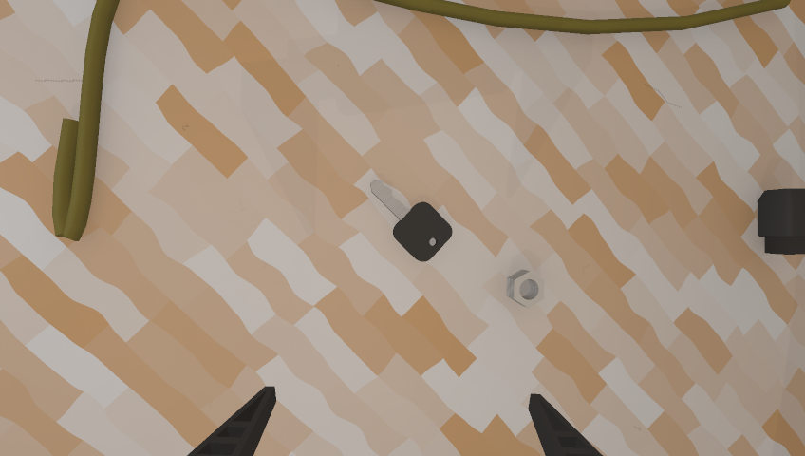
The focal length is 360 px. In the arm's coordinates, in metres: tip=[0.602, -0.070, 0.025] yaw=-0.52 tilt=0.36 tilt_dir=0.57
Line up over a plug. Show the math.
Plug: pixel (782, 220)
Spot straight below the gripper: (384, 346)
Offset right in the picture: about 0.217 m
Offset up in the picture: about 0.067 m
Picture right, in the arm's axes = (cos(yaw), sin(yaw)) = (cos(-0.52), sin(-0.52)) = (0.868, -0.497)
Picture up, in the arm's axes = (-sin(yaw), cos(yaw)) = (0.497, 0.868)
Move = offset right * picture right + offset up * picture up = 0.217 * (0.868, -0.497) + 0.067 * (0.497, 0.868) = (0.222, -0.050) m
Goal = tip + move = (0.602, -0.070) + (0.222, -0.050) = (0.824, -0.120) m
Distance to move = sqrt(0.222^2 + (-0.050)^2) = 0.228 m
Already lined up (within 0.02 m)? 0.228 >= 0.02, so no
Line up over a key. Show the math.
Key: pixel (415, 224)
Spot straight below the gripper: (384, 346)
Offset right in the picture: about 0.013 m
Offset up in the picture: about 0.059 m
Picture right, in the arm's axes = (cos(yaw), sin(yaw)) = (cos(-0.52), sin(-0.52)) = (0.868, -0.497)
Picture up, in the arm's axes = (-sin(yaw), cos(yaw)) = (0.497, 0.868)
Move = offset right * picture right + offset up * picture up = 0.013 * (0.868, -0.497) + 0.059 * (0.497, 0.868) = (0.041, 0.045) m
Goal = tip + move = (0.602, -0.070) + (0.041, 0.045) = (0.643, -0.025) m
Distance to move = sqrt(0.041^2 + 0.045^2) = 0.061 m
Already lined up (within 0.02 m)? 0.061 >= 0.02, so no
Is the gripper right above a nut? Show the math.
Nut: pixel (533, 292)
Spot straight below the gripper: (384, 346)
Offset right in the picture: about 0.076 m
Offset up in the picture: about 0.027 m
Picture right, in the arm's axes = (cos(yaw), sin(yaw)) = (cos(-0.52), sin(-0.52)) = (0.868, -0.497)
Picture up, in the arm's axes = (-sin(yaw), cos(yaw)) = (0.497, 0.868)
Move = offset right * picture right + offset up * picture up = 0.076 * (0.868, -0.497) + 0.027 * (0.497, 0.868) = (0.079, -0.014) m
Goal = tip + move = (0.602, -0.070) + (0.079, -0.014) = (0.681, -0.084) m
Distance to move = sqrt(0.079^2 + (-0.014)^2) = 0.080 m
Lined up (within 0.02 m)? 0.080 >= 0.02, so no
